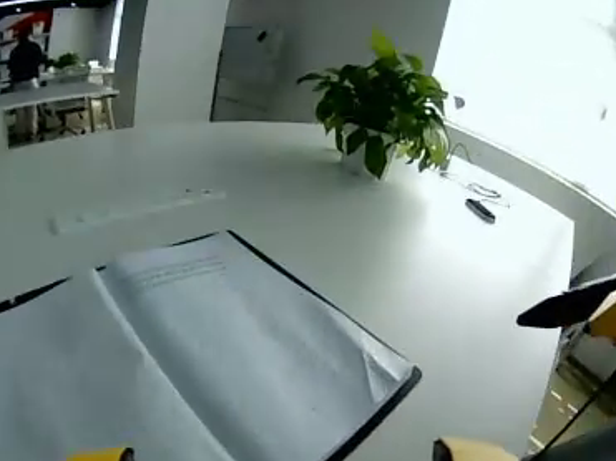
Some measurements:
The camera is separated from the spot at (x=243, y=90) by 3.38 m.
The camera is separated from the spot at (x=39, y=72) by 3.07 m.
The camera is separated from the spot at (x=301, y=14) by 2.77 m.
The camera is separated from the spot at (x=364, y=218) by 0.64 m.
